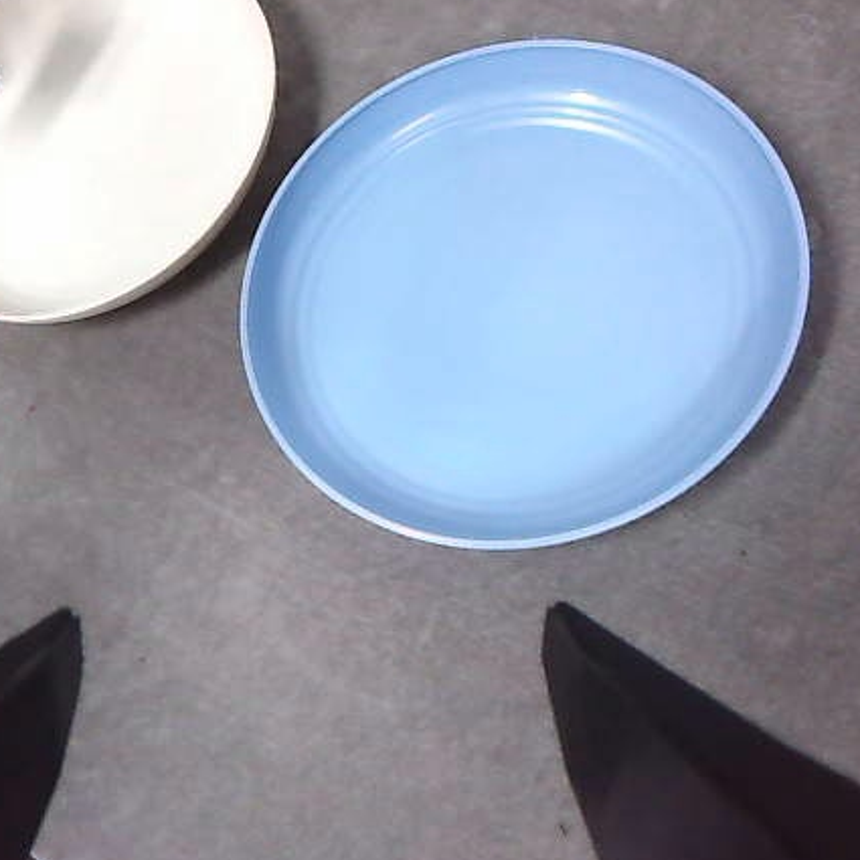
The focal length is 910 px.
For a two-finger grasp, how wide is the blue plate at (x=527, y=290)?
[A] 196 mm
[B] 105 mm
[A]
Of the white plate at (x=55, y=193) and the blue plate at (x=527, y=290), which one is farther from the camera?
[A] the white plate
[B] the blue plate
[A]
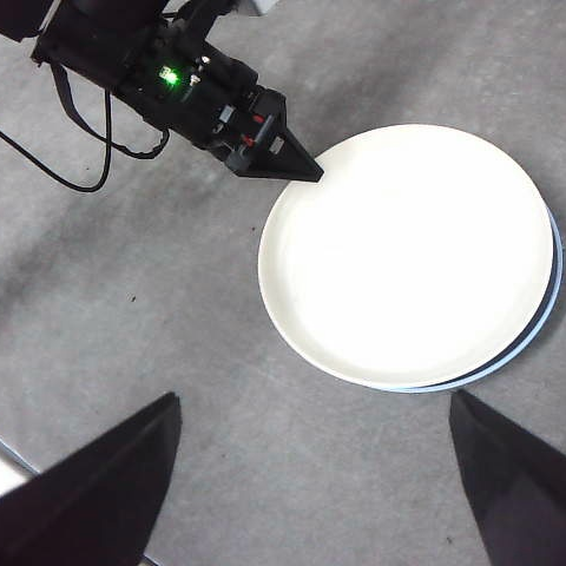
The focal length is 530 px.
For a two-finger grasp, how wide is the white plate?
[A] 211 mm
[B] 312 mm
[A]
